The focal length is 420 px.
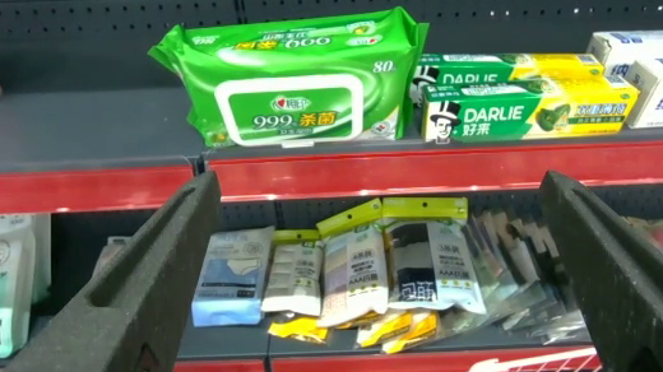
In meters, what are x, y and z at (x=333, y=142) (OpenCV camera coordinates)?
(0.002, -0.040, 0.383)

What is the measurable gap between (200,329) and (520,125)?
616mm

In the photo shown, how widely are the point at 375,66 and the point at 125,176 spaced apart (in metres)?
0.251

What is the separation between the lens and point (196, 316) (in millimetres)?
721

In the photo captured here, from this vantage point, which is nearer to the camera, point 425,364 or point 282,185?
point 282,185

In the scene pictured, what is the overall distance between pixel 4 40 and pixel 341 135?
550 millimetres

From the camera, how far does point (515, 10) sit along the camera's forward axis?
0.598 m

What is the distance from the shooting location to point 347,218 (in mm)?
815

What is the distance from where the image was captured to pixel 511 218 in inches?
35.39

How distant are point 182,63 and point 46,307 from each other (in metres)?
0.694

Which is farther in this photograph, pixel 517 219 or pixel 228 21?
pixel 517 219

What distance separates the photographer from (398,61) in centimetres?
32.8

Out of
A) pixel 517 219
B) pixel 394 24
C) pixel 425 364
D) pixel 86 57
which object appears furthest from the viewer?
pixel 517 219

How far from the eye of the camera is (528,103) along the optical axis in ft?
1.259

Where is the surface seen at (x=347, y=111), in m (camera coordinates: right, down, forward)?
(0.014, -0.063, 0.353)

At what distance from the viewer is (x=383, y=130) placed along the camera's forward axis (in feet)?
1.266

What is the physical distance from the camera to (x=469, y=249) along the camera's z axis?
810mm

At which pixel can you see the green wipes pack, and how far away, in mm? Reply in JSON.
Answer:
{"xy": [288, 79], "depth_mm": 326}
